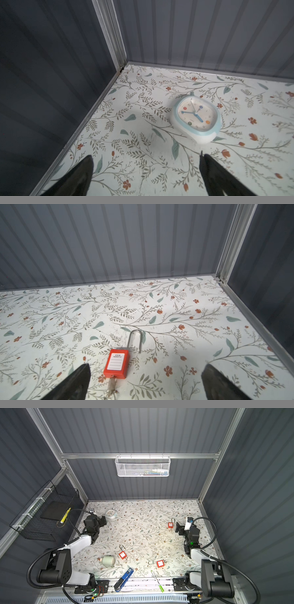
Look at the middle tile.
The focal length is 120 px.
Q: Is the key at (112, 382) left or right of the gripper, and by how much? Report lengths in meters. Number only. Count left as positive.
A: +0.06
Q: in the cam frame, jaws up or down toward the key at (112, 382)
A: down
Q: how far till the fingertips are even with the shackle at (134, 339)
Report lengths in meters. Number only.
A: 0.15
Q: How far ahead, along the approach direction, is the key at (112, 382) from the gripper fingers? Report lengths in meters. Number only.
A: 0.07
